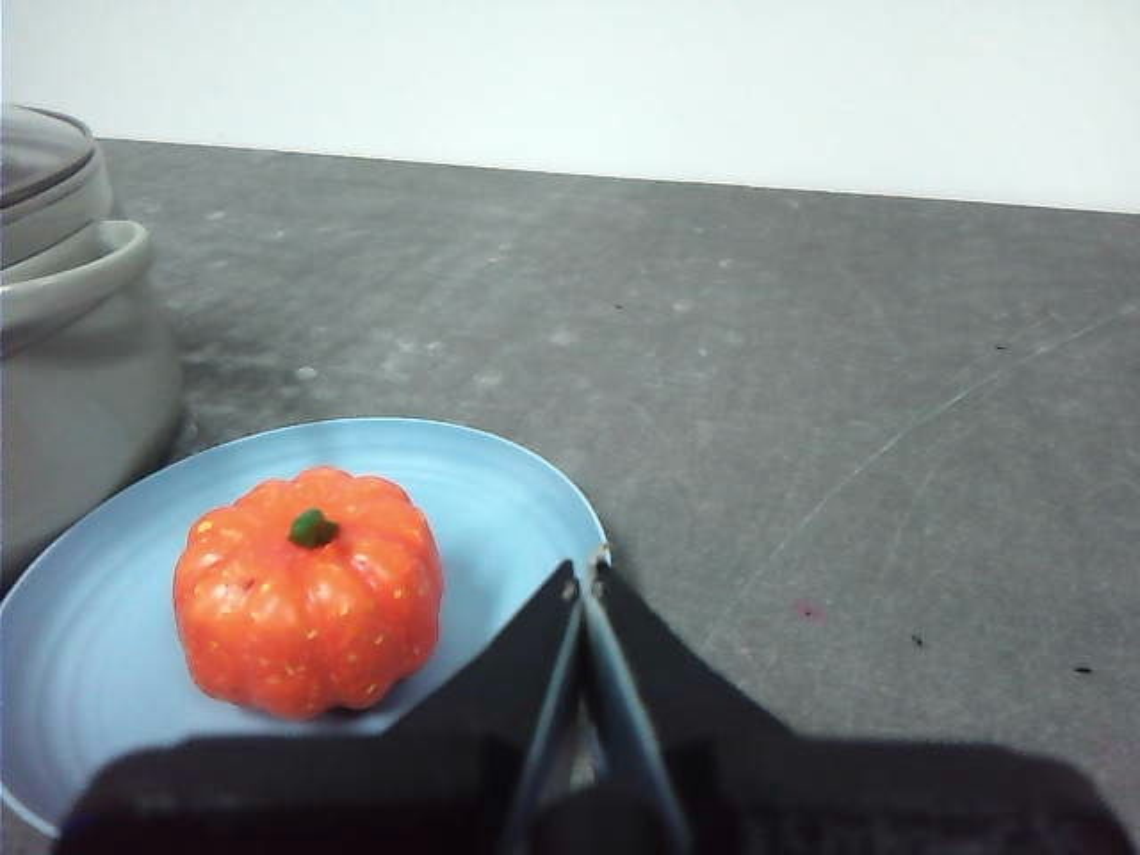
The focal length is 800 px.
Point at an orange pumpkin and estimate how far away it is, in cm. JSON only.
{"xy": [310, 579], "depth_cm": 23.0}
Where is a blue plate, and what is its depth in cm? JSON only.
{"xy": [97, 684], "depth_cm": 26.3}
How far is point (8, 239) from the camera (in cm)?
25.8
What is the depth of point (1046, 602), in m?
0.297
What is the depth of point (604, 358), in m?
0.460
